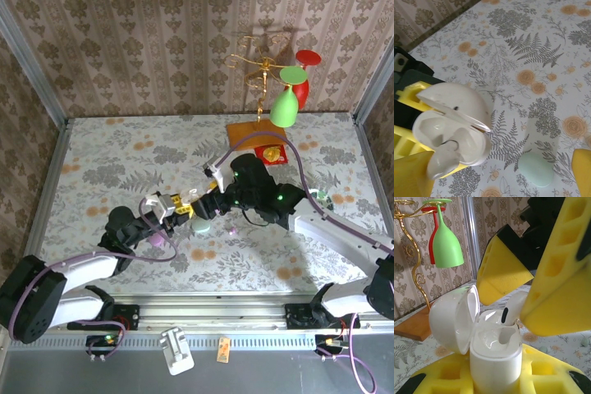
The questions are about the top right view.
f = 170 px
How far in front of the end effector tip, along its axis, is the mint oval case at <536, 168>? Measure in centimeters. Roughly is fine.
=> 12
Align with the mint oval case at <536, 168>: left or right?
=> right
